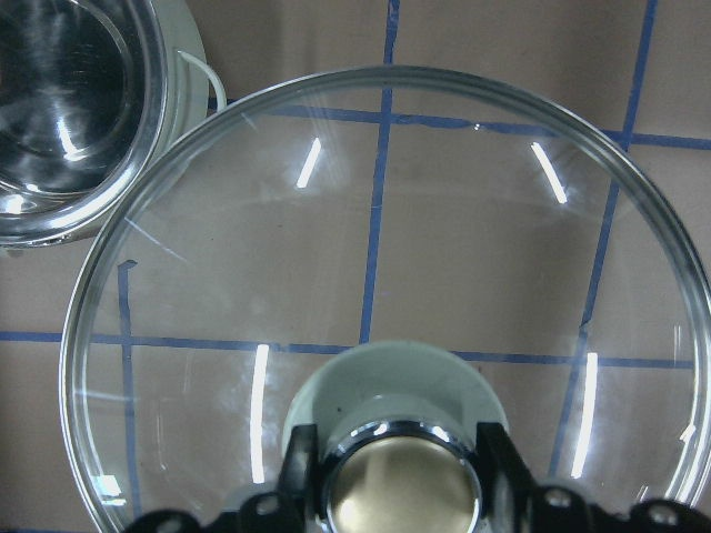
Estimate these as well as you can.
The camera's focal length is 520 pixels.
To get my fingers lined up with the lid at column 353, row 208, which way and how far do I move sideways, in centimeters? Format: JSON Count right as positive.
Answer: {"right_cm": -1.7}
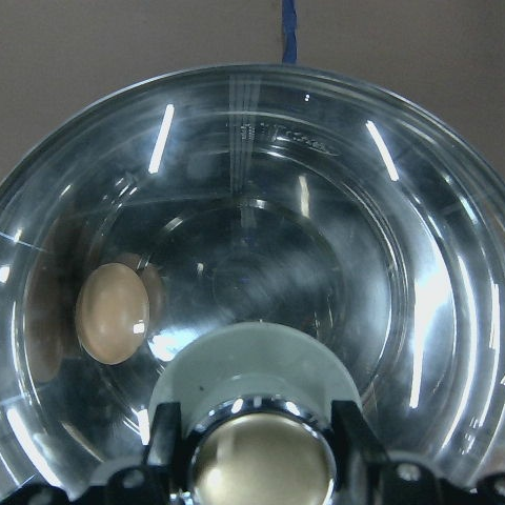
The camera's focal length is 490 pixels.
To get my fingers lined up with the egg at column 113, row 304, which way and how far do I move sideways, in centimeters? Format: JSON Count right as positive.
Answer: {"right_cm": -7.2}
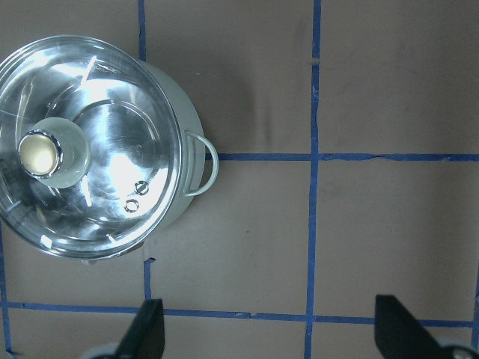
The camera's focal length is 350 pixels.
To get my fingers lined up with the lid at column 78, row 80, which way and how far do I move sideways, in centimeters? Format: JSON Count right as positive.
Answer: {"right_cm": -21.8}
